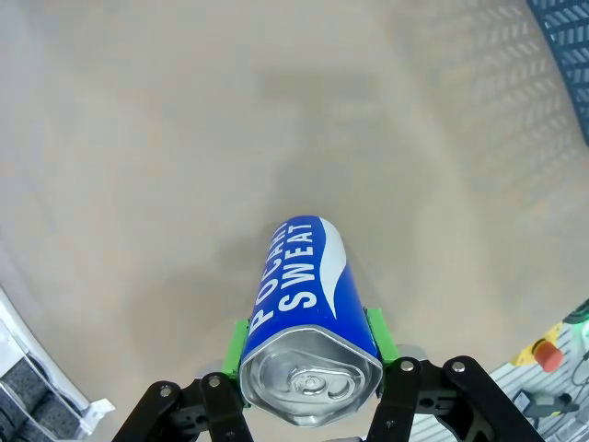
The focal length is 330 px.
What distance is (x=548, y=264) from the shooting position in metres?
0.251

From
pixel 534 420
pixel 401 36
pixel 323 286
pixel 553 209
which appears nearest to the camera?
pixel 323 286

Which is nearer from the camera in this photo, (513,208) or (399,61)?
(399,61)

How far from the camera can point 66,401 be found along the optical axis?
27.2 centimetres

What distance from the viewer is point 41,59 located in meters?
0.200

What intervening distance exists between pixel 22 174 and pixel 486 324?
0.447m

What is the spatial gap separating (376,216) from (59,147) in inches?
10.26

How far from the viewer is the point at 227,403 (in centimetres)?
9.0

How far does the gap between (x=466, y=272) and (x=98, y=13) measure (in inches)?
14.46

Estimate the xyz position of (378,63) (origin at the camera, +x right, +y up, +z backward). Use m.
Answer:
(0.058, 0.113, -0.209)

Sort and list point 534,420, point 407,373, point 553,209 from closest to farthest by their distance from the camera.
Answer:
point 407,373
point 553,209
point 534,420

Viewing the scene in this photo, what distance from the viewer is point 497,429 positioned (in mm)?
66

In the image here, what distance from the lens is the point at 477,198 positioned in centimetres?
23.5

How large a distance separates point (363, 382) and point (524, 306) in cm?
25.0

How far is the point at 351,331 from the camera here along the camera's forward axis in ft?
0.363

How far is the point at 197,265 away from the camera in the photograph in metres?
0.250

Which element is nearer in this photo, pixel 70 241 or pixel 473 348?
pixel 70 241

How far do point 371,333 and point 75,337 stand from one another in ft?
0.988

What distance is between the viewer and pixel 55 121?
0.708 ft

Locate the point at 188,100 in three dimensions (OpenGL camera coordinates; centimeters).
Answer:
(-7.5, 8.8, -21.6)

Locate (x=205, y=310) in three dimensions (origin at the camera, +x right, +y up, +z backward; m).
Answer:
(-0.073, -0.069, -0.261)

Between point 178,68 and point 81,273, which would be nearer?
point 178,68

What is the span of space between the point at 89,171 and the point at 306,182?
172mm
